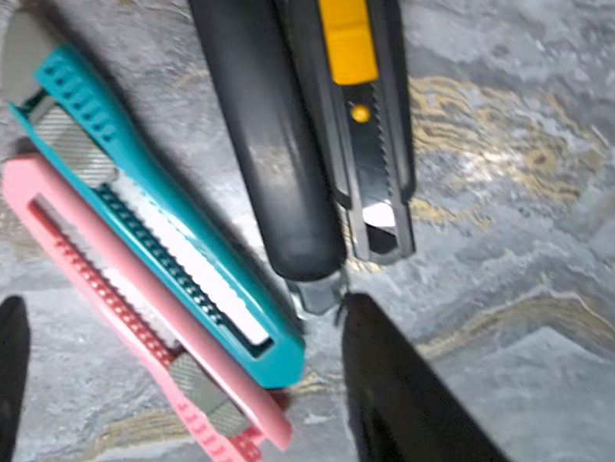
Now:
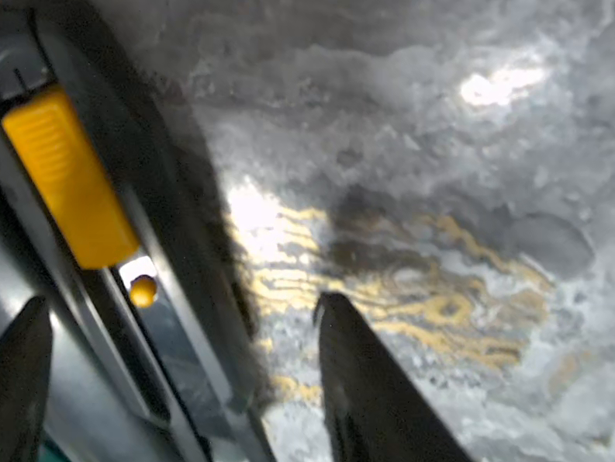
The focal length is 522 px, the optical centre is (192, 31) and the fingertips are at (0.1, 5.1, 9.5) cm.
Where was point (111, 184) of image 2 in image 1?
[373, 33]
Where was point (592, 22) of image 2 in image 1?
out of view
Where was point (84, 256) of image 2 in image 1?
[340, 75]
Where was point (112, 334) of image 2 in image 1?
[338, 135]
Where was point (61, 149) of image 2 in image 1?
[350, 4]
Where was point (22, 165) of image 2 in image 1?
[318, 12]
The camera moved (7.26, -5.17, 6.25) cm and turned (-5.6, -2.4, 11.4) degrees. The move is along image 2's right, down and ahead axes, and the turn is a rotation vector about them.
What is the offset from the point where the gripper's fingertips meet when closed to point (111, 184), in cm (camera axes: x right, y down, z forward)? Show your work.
Match in image 1: (373, 33)
Lens distortion: small
Corrected for the turn = (373, 33) rotated by (5.6, 2.4, -11.4) degrees = (391, -57)
Disparity in x = 391 - 111 = 280 px
Pixels from centre = 391 - 192 = 199 px
Depth = (focal length * move right - pixels from centre * move ahead) / disparity = (522 * 7.26 - 199 * 6.25) / 280 = (3789.72 - 1243.75) / 280 = 2545.97 / 280 = 9.1 cm
Right of the camera ≈ -1.4 cm
Down from the camera ≈ 2.5 cm
From the fingertips = (right, down, depth) - fingertips = (-1.4, 2.5, 9.1) - (0.1, 5.1, 9.5) = (-1.5, -2.6, -0.4) cm
Is that point where the fingertips would close? no
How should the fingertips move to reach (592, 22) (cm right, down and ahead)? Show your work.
Match in image 1: out of view, so can't triangulate
Estimated depth ≈ 8.1 cm
Right of the camera = (x - centre x) * depth / focal length = (592 - 192) * 8.1 / 522 = 6.2 cm
Down from the camera = (y - centre y) * depth / focal length = (22 - 31) * 8.1 / 522 = -0.1 cm
From the fingertips = (right, down, depth) - fingertips = (6.2, -0.1, 8.1) - (0.1, 5.1, 9.5) = (6.1, -5.2, -1.4) cm
Is that point where the fingertips would close? no
